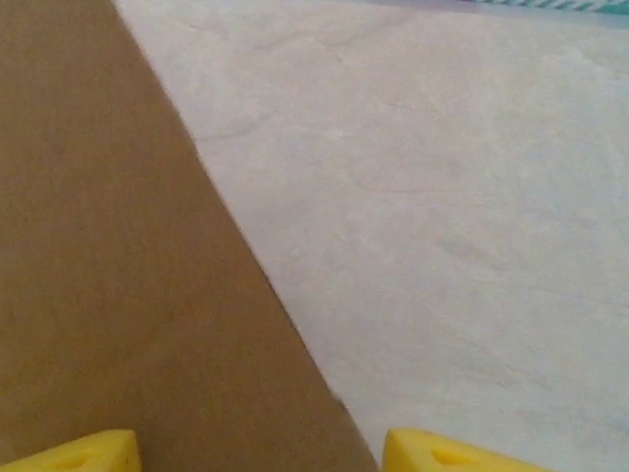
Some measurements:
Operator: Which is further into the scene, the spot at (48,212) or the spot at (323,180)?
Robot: spot at (323,180)
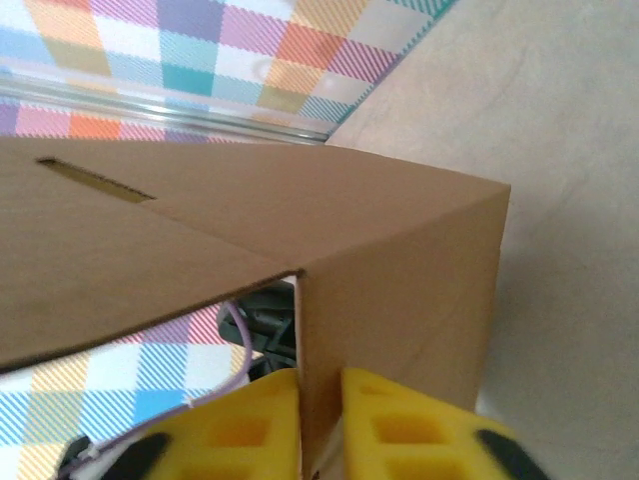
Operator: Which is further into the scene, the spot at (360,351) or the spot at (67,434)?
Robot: spot at (67,434)
